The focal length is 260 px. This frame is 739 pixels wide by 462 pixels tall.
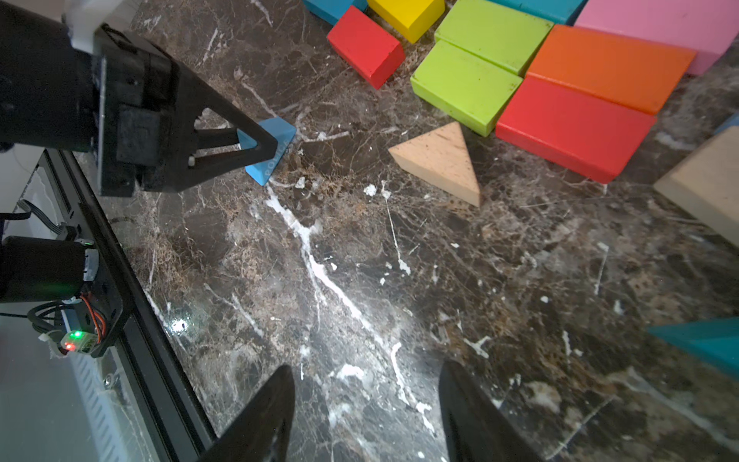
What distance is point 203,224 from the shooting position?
0.829ft

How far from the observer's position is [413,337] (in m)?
0.158

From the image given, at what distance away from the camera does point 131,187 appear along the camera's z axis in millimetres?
136

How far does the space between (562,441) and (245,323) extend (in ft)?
0.702

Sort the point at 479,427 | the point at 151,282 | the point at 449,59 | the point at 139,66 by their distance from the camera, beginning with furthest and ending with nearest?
the point at 151,282 → the point at 449,59 → the point at 139,66 → the point at 479,427

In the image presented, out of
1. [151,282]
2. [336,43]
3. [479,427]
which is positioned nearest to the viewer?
[479,427]

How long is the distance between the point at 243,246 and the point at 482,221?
0.192m

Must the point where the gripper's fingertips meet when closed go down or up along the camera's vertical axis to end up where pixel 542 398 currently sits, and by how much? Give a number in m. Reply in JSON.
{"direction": "down", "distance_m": 0.028}

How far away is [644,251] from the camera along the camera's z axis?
0.122 meters

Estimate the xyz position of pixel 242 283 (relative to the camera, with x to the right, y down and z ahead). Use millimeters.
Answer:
(-107, 43, 220)

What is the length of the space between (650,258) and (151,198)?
42.2cm

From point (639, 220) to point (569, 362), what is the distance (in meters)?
0.073

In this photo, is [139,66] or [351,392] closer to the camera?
[139,66]

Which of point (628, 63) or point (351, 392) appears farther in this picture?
point (351, 392)

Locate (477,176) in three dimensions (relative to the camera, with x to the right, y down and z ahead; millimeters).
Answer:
(67, -30, 158)

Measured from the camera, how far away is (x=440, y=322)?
15.3cm

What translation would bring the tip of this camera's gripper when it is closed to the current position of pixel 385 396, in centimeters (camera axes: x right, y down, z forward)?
(1.0, 4.5, 6.4)

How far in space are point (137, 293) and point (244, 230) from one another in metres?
0.159

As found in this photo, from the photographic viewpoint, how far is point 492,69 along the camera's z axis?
0.490ft

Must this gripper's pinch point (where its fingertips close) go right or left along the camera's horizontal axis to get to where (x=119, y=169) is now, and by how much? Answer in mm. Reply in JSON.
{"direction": "left", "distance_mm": 125}

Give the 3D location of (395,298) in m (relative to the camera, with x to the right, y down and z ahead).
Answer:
(0.017, 0.041, 0.166)

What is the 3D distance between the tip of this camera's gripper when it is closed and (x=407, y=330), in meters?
0.069

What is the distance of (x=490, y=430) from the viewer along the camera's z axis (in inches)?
2.49

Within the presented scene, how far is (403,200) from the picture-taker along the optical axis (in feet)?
0.571

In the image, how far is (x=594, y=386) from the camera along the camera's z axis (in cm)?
12.2

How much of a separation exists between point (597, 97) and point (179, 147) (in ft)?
0.729
